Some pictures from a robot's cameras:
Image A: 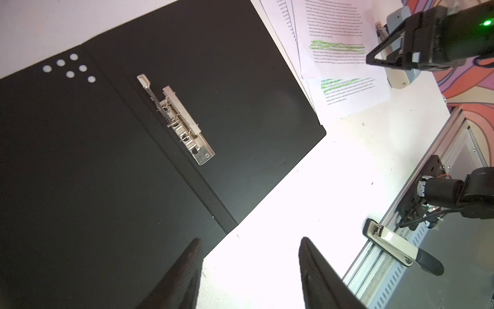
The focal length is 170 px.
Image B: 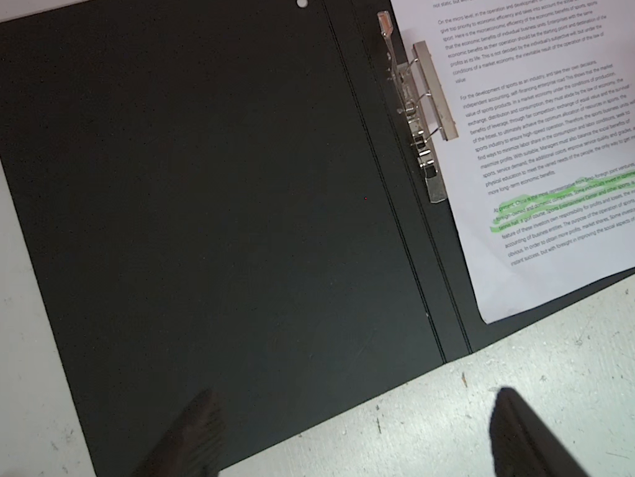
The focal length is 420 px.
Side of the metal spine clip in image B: right.
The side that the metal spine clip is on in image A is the left.
